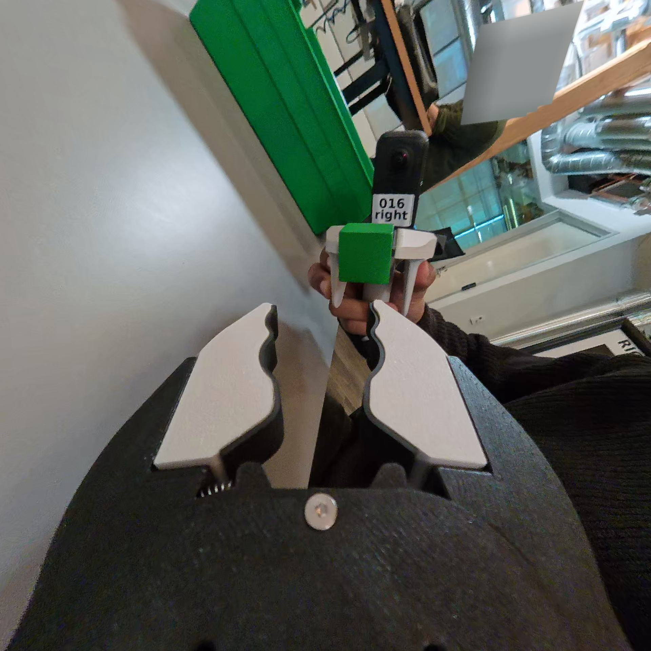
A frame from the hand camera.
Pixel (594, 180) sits 121.7 inches from the camera.
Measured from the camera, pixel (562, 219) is 127.6 inches away.
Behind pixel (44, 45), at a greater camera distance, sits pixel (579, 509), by 3.0 inches.
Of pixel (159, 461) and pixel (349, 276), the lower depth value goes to pixel (159, 461).
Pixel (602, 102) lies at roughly 86.0 inches from the camera.
